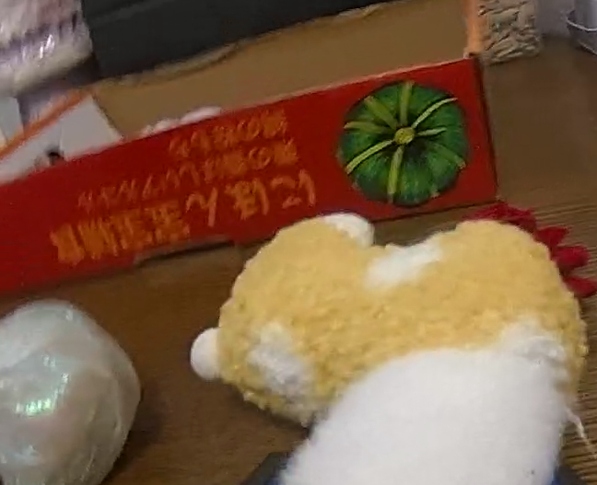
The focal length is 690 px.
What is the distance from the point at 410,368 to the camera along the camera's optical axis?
0.134 metres

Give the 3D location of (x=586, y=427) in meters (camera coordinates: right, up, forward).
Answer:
(0.080, -0.051, 0.174)

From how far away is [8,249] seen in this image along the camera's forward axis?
376 mm

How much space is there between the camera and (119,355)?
22.2cm

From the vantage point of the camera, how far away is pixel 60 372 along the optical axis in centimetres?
19.2

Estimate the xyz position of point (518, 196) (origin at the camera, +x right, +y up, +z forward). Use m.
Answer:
(0.102, 0.023, 0.308)

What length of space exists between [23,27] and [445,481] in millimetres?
563

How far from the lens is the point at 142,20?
543mm

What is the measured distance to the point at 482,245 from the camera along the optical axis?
15.4 centimetres

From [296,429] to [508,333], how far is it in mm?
97

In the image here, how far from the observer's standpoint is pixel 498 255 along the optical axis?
151mm

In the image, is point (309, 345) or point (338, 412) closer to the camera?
point (338, 412)

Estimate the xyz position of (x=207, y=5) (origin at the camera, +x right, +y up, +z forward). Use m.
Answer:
(-0.078, 0.191, 0.529)

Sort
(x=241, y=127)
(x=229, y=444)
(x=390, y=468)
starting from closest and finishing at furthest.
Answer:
(x=390, y=468) < (x=229, y=444) < (x=241, y=127)

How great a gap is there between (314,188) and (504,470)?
0.225m

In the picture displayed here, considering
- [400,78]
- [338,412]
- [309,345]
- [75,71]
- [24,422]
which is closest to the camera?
[338,412]

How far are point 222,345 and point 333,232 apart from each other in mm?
43

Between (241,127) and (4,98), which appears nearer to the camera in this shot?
(241,127)

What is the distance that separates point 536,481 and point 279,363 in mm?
74

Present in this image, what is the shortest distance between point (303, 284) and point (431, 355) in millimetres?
44

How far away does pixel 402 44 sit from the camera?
49.8 cm

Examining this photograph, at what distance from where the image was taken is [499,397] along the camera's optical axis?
0.121 m
